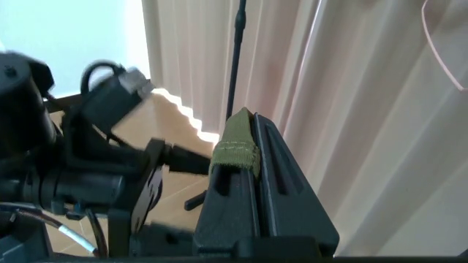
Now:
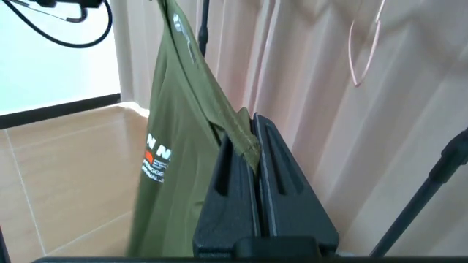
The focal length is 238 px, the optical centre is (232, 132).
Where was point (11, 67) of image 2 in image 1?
[48, 55]
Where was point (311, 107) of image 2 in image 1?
[361, 99]
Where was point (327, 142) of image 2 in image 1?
[379, 138]
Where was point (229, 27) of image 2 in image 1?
[269, 8]
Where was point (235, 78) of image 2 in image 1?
[273, 65]
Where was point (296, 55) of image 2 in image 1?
[348, 40]
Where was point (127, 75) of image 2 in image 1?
[157, 61]
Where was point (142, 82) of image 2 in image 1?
[172, 69]
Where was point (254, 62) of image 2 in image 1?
[296, 47]
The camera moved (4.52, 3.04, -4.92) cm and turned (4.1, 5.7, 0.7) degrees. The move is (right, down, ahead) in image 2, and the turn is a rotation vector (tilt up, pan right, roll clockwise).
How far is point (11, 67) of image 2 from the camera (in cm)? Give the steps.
Same point in image 1: (48, 55)
Lens distortion: too large to triangulate
Depth ≈ 140.1 cm
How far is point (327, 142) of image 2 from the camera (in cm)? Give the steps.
Same point in image 1: (379, 138)
Lens distortion: small
With the camera's turn undone = (379, 138) rotated by (-4.1, -5.7, -0.7) degrees = (349, 153)
Disparity in x = 349 − 327 = 22 px
Pixels from centre = 349 − 232 = 117 px
Depth = (focal length × move right − pixels from centre × move ahead) ÷ disparity = (238 × 4.52 − 117 × (-4.92)) ÷ 22 = (1075.76 − (-575.64)) ÷ 22 = 1651.4 ÷ 22 = 75.1 cm
